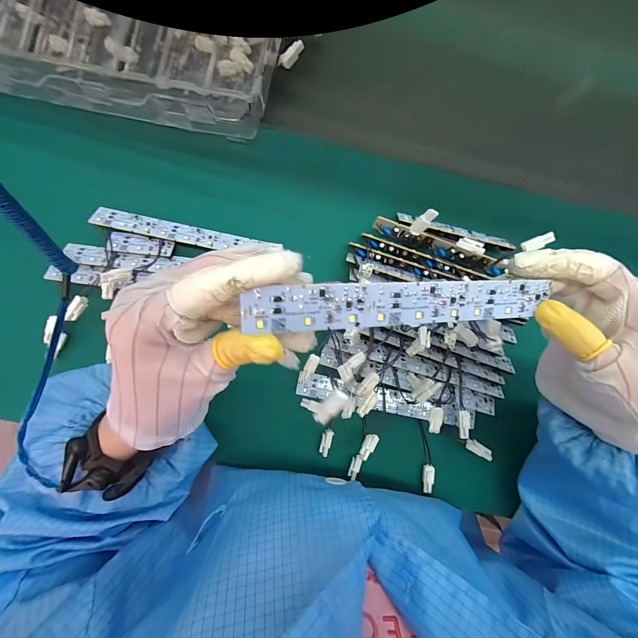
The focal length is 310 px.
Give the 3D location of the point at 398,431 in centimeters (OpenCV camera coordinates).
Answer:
(8.6, 12.1, 33.2)

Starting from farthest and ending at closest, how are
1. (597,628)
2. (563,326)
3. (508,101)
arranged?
1. (508,101)
2. (597,628)
3. (563,326)

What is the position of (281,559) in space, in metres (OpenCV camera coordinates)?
(-0.023, 0.148, 0.191)

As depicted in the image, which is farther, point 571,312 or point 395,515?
point 395,515

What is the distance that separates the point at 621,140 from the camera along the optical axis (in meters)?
0.534

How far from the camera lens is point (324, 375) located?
32.8 centimetres

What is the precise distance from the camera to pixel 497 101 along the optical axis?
1.353 feet

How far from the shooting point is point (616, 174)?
54.7 centimetres

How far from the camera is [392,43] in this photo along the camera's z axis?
45.1 centimetres

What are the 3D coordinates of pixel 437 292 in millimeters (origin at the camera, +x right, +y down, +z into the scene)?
(66, -15, 174)

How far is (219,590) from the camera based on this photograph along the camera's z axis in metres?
0.174

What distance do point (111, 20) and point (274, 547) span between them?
47.8 cm

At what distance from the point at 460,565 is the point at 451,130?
52.4 centimetres

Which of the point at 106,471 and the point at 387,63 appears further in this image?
the point at 387,63

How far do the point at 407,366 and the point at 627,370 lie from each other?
17.1cm

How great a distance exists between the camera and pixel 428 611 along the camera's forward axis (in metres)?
0.172

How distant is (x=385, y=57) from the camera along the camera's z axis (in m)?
0.461

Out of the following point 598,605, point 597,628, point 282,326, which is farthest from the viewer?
point 598,605

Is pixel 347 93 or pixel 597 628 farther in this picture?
pixel 347 93

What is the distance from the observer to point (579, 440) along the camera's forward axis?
0.730ft

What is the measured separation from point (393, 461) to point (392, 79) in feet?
1.761

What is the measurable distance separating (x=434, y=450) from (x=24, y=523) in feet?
1.182

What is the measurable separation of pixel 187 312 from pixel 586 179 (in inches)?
29.87
